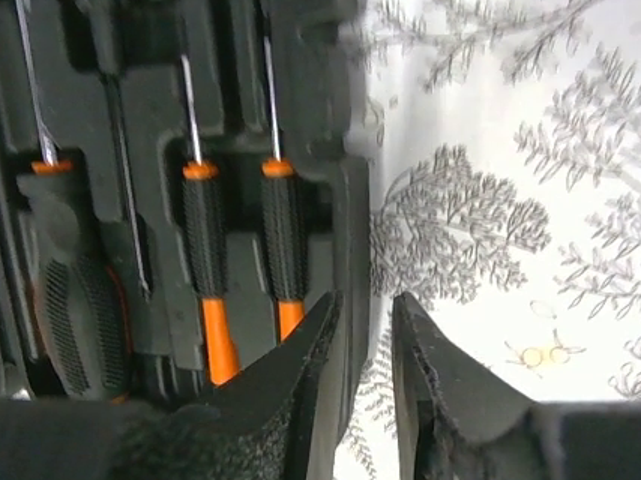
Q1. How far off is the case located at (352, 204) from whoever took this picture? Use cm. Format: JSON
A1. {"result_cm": 18.1}

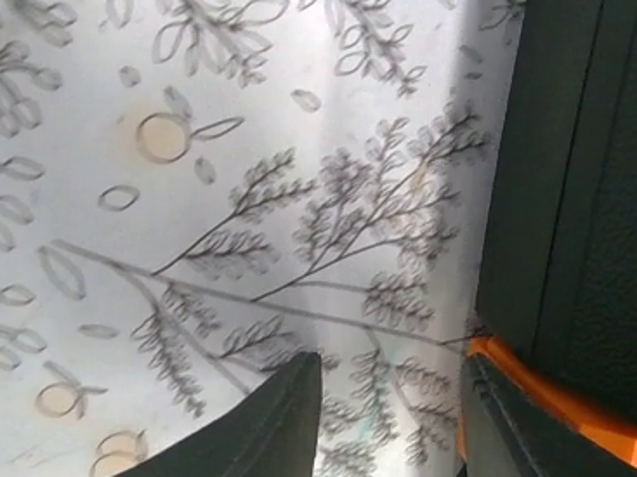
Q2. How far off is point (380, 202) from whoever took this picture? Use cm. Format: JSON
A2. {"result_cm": 14.5}

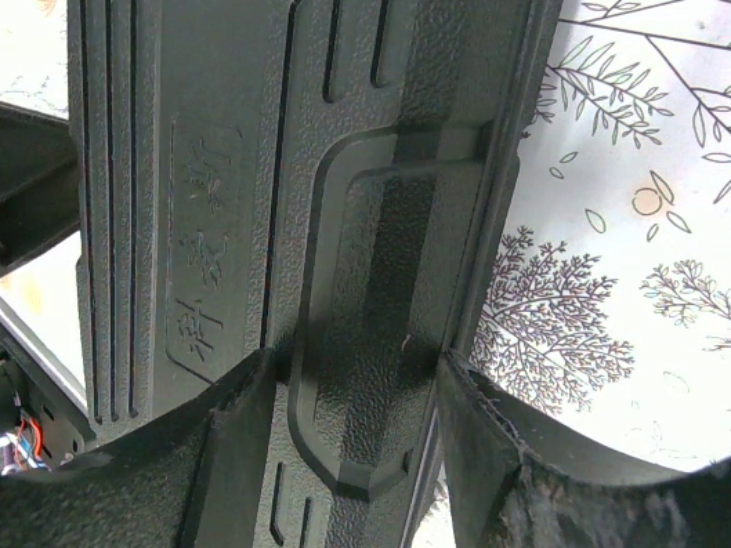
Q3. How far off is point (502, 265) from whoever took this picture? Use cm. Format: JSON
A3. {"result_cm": 17.5}

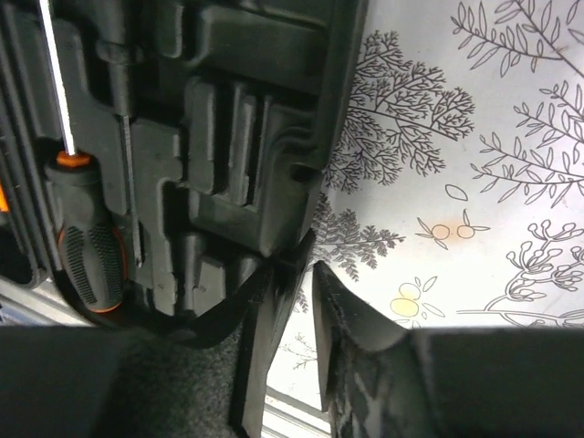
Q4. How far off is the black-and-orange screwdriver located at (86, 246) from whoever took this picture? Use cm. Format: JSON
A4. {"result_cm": 17.4}

